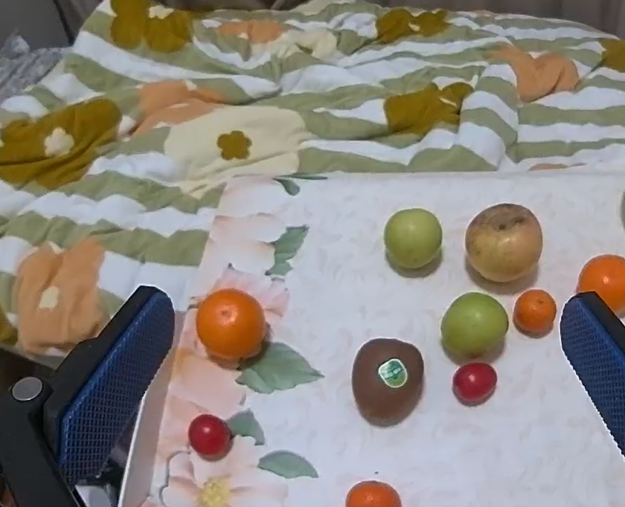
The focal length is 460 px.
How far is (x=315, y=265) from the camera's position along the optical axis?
0.45 metres

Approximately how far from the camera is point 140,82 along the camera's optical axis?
99.1 cm

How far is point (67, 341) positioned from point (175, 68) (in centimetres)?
68.0

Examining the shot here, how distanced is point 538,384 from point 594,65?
1.02 meters

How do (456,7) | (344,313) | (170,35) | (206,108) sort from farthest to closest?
1. (456,7)
2. (170,35)
3. (206,108)
4. (344,313)

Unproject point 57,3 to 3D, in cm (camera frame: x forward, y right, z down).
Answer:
(132.7, -99.1, -85.6)

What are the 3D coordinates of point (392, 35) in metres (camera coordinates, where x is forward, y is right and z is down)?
(1.141, 0.214, -0.596)

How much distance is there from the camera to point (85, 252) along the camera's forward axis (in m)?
0.73

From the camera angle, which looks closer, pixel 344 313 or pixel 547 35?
pixel 344 313

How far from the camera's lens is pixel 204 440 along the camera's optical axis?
12.53 inches

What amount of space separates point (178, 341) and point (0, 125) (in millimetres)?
794

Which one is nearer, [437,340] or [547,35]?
[437,340]

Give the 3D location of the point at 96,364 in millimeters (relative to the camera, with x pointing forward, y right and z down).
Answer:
(87, -45, 25)

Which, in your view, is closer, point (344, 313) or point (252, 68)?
point (344, 313)

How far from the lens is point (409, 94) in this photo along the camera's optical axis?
89.3 centimetres

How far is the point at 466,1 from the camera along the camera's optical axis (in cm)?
132.7

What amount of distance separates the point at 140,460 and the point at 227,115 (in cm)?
71.8

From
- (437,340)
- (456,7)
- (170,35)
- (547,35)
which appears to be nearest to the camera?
(437,340)

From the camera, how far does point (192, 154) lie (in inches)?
33.11

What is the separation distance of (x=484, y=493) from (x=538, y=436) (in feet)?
0.21

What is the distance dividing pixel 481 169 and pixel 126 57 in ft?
2.93

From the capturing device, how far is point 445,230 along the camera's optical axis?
454 mm

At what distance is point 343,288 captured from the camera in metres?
0.42
